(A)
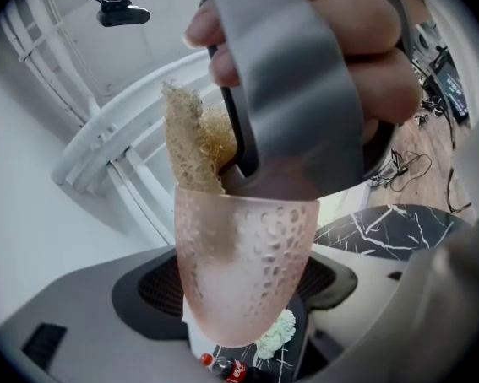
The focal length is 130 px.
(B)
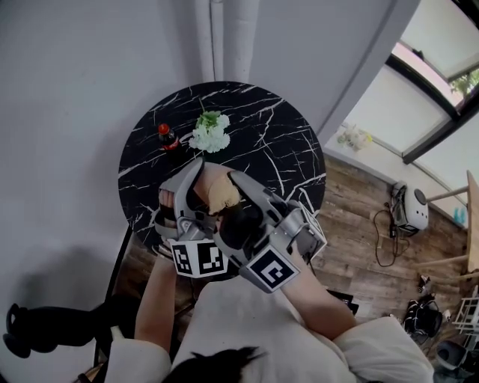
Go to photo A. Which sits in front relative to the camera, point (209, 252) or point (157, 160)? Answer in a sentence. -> From the camera's viewpoint, the closer of point (209, 252) and point (157, 160) is point (209, 252).
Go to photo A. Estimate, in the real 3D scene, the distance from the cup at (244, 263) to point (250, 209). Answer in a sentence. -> Between the cup at (244, 263) and point (250, 209), the distance is 30 mm.
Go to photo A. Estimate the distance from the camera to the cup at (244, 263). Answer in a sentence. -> The distance between the camera and the cup at (244, 263) comes out to 62 mm.
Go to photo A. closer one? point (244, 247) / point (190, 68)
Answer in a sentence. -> Between point (244, 247) and point (190, 68), the one more in the foreground is point (244, 247).
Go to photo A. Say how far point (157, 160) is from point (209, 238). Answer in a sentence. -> From point (157, 160) to point (209, 238) it is 1186 mm.
